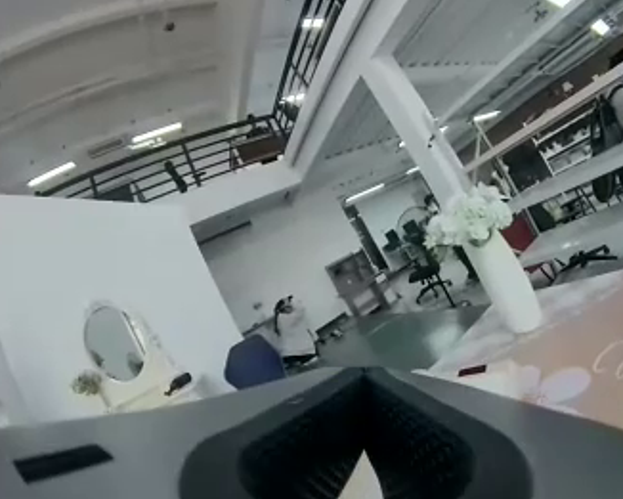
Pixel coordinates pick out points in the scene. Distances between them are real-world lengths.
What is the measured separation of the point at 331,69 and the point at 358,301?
12.700ft

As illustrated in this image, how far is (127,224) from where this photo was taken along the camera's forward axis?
2.213 m

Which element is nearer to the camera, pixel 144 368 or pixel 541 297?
pixel 541 297

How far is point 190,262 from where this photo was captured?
231.3 cm

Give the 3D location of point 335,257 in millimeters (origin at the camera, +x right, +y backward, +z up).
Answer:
(431, -5266, -144)

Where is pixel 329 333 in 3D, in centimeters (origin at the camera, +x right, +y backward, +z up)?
(27.5, -468.8, -139.4)

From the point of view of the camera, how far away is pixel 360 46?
203.2 cm

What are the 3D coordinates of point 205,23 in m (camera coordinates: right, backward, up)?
(-2.241, -4.599, 4.260)

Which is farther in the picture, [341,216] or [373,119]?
[341,216]

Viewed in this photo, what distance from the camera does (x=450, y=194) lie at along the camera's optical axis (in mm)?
1928

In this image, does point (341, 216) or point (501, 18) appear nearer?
point (501, 18)

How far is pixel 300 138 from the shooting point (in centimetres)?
359.4

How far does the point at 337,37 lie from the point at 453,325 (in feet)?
9.087

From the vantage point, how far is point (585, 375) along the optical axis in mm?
227

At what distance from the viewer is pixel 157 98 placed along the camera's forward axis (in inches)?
229.78

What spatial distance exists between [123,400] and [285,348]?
86.28 inches

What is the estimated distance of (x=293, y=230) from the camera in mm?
5183

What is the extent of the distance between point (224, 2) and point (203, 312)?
17.253 ft

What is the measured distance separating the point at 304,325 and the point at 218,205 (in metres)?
1.966

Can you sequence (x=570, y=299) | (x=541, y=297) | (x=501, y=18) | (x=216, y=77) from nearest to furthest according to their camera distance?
(x=570, y=299), (x=541, y=297), (x=501, y=18), (x=216, y=77)

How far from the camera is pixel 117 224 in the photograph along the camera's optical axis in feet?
7.168

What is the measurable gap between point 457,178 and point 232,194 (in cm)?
298.3

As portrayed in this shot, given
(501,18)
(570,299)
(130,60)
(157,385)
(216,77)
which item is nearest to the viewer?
(570,299)
